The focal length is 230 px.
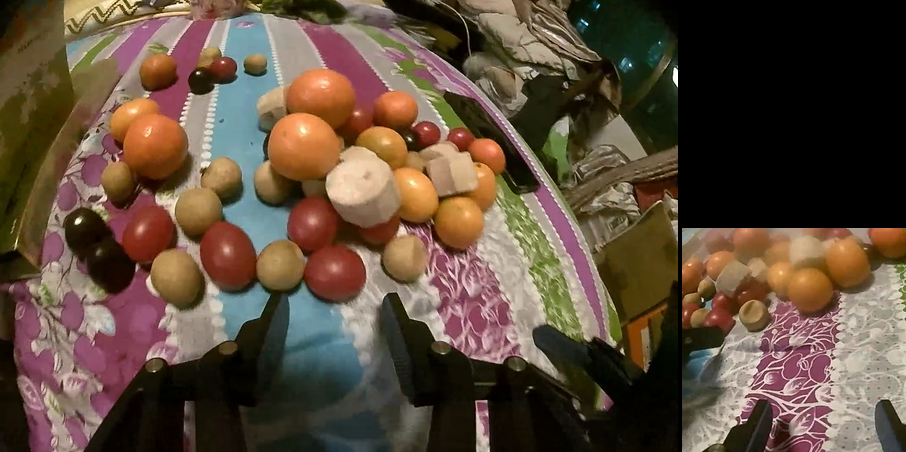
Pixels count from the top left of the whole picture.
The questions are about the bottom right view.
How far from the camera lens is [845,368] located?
14.0 centimetres

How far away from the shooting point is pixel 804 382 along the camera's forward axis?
0.15m

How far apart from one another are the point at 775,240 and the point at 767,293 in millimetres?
75

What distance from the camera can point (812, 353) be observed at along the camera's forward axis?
0.16 metres

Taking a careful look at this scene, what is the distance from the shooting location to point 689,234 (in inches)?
24.36

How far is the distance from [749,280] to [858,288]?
0.10m

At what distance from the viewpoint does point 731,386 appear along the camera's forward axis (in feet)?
0.55

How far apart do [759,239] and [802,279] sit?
0.345 feet

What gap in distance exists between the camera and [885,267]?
19.2 cm

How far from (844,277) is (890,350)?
0.07m

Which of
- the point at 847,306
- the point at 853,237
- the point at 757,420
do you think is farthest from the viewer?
the point at 853,237

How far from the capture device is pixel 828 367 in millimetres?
146

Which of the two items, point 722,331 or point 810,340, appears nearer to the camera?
point 810,340

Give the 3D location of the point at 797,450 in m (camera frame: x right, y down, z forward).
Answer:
(0.001, 0.060, 0.114)

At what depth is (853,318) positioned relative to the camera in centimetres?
16.6

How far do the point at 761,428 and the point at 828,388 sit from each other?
57 millimetres

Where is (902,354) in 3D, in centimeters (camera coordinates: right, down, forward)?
(6.7, 0.9, 13.0)

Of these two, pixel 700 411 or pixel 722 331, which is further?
pixel 722 331

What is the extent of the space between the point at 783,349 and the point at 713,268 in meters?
0.13

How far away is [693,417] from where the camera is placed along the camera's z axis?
0.16 meters

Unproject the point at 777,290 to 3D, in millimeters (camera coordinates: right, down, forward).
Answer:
(-16, -45, 208)

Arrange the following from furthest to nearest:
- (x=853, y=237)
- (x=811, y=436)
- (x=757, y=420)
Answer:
(x=853, y=237) → (x=811, y=436) → (x=757, y=420)

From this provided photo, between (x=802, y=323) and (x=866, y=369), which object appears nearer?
(x=866, y=369)
